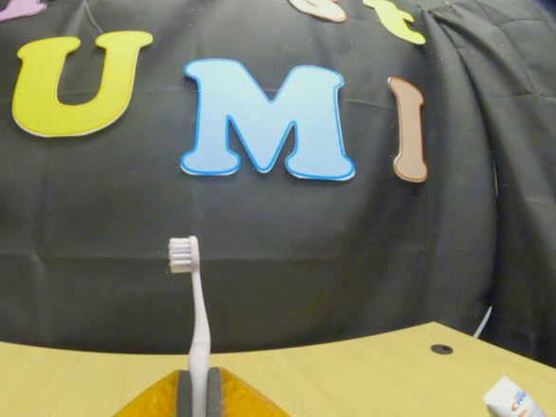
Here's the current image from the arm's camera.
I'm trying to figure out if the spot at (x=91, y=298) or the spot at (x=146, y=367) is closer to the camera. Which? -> It looks like the spot at (x=146, y=367) is nearer.
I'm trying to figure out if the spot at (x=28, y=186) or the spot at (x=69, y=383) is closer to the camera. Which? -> It looks like the spot at (x=69, y=383) is nearer.
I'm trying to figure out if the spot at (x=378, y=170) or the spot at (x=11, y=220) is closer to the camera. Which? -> It looks like the spot at (x=11, y=220) is nearer.
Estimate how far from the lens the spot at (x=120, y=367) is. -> The camera is 361 millimetres from the spot at (x=120, y=367).
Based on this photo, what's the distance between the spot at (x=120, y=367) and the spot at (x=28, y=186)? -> About 426 millimetres, straight-line.
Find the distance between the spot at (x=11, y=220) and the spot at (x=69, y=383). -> About 380 millimetres.
